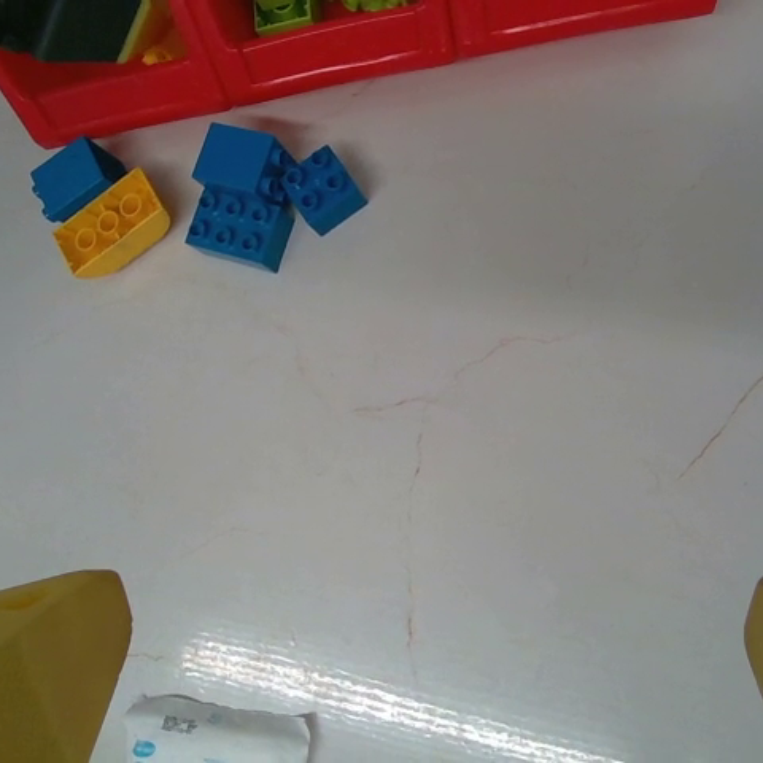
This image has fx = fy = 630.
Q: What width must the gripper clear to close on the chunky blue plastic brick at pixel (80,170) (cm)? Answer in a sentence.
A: The breadth of the chunky blue plastic brick at pixel (80,170) is about 4.4 cm.
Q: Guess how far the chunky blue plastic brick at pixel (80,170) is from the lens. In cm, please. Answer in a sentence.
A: In this image, the depth of the chunky blue plastic brick at pixel (80,170) is roughly 33.7 cm.
